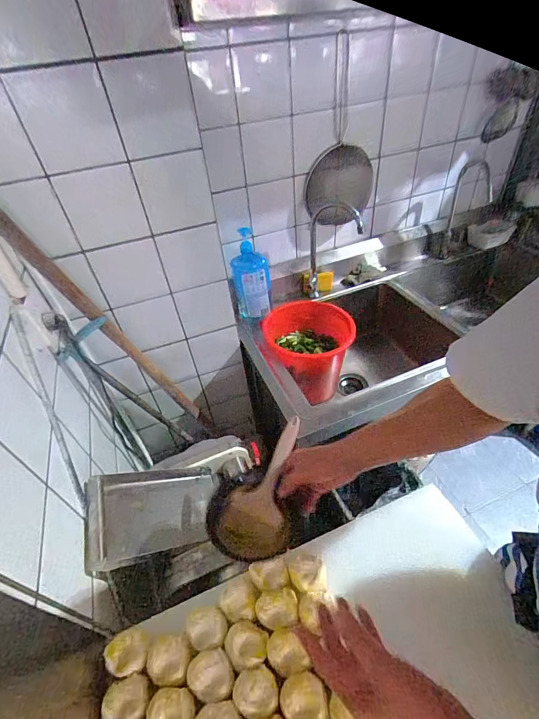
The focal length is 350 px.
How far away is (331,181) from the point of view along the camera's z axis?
108.3cm

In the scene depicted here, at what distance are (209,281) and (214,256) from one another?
71 mm

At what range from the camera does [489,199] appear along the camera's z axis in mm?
1339

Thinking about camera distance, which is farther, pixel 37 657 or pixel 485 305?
pixel 485 305

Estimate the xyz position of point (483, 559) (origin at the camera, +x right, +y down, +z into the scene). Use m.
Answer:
(0.344, 0.323, 0.556)

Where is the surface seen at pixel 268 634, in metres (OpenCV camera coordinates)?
(-0.002, 0.390, 0.491)

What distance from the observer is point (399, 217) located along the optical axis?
1305 mm

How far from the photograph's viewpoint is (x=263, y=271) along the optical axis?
103.6cm

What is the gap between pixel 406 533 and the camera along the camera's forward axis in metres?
0.598

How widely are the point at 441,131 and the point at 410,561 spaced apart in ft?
4.363

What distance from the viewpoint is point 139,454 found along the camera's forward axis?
997mm

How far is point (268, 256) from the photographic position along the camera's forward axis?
3.898ft

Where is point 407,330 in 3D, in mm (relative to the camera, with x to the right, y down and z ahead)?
(573, -121, 1438)

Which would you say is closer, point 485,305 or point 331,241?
point 331,241

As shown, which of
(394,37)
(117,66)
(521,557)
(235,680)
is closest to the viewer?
(235,680)

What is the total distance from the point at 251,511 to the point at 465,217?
1.382 meters

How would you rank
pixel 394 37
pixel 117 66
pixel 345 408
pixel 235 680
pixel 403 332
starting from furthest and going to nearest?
pixel 403 332, pixel 394 37, pixel 345 408, pixel 117 66, pixel 235 680

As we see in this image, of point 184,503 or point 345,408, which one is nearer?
point 184,503

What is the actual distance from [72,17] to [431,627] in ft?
3.624

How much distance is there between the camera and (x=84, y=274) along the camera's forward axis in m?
0.772

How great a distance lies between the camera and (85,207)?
695mm

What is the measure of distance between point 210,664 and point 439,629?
332 millimetres

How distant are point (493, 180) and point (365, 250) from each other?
560mm
